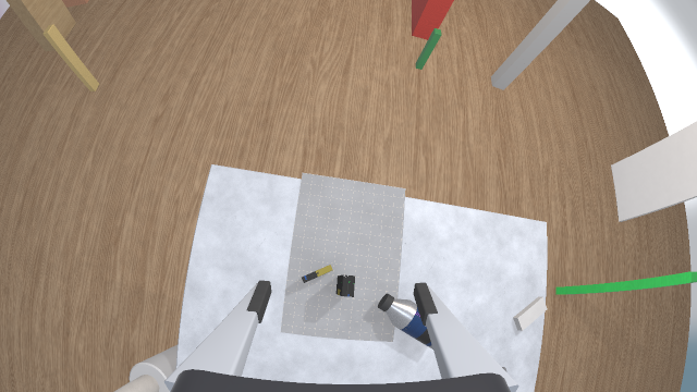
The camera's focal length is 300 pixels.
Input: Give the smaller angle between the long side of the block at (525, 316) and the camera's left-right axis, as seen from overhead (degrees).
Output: Roughly 24°.
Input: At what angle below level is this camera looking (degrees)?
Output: Roughly 72°.
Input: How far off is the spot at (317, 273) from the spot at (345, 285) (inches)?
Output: Roughly 2.2 inches.
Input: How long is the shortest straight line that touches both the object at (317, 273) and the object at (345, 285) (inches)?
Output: Roughly 0.6 inches.
